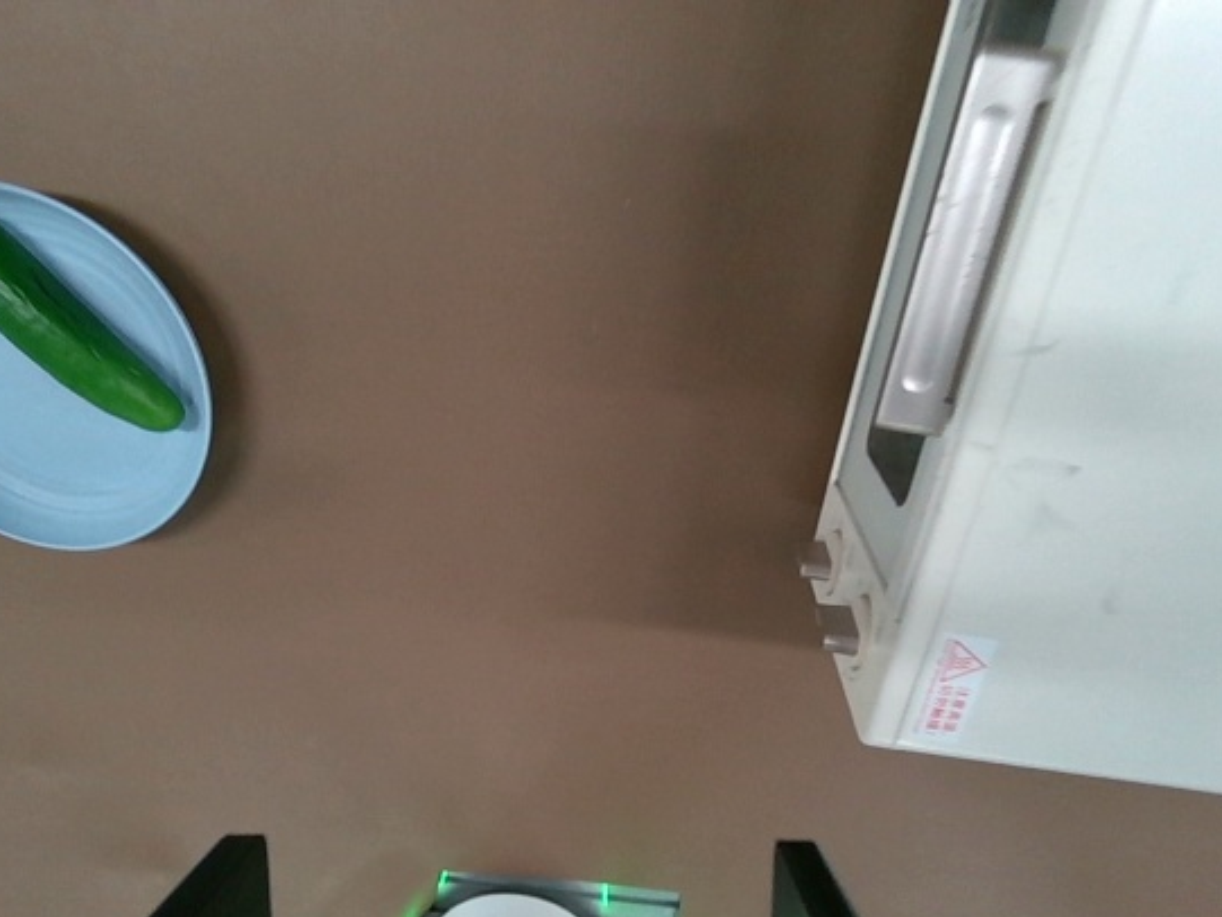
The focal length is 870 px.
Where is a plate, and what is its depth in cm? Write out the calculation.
Position in the image: (7, 446)
Edges: (36, 193), (36, 543)
Apparent size = 543 - 193 = 350 px
Real size ≈ 22.1 cm
Distance = focal length · real size / apparent size = 870 · 22.1 / 350 = 54.9 cm
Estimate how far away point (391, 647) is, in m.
0.622
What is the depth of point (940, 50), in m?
0.418
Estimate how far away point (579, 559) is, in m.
0.582
